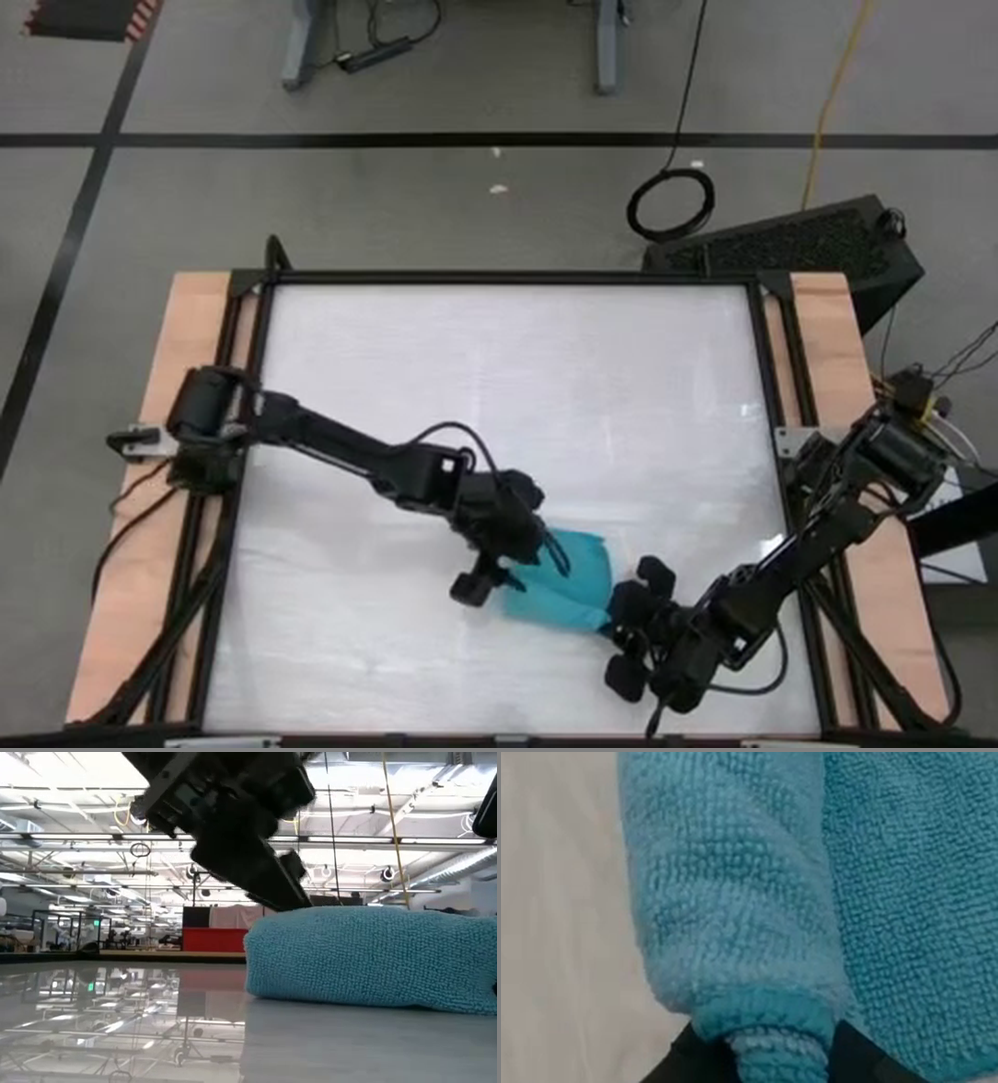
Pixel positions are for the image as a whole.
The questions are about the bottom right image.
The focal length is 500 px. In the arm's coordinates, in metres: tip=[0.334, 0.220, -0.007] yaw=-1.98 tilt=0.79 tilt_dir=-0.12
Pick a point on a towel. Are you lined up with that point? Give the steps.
Towel: pixel (733, 870)
Spot straight below the gripper: (769, 1003)
Error right in the image ≈ 0.000 m
Error up in the image ≈ 0.017 m
Image right, in the arm's axes = (cos(yaw), sin(yaw)) = (cos(-1.98), sin(-1.98)) = (-0.398, -0.917)
Image up, in the arm's axes = (-sin(yaw), cos(yaw)) = (0.917, -0.398)
Move = error right × image right + error up × image up = 0.000 × (-0.398, -0.917) + 0.017 × (0.917, -0.398) = (0.016, -0.007) m
New position = tip + move = (0.334, 0.220) + (0.016, -0.007) = (0.350, 0.213) m
Length of the move = √(0.016² + (-0.007)²) = 0.017 m
Lined up (within 0.02 m)? 0.017 < 0.02, so yes
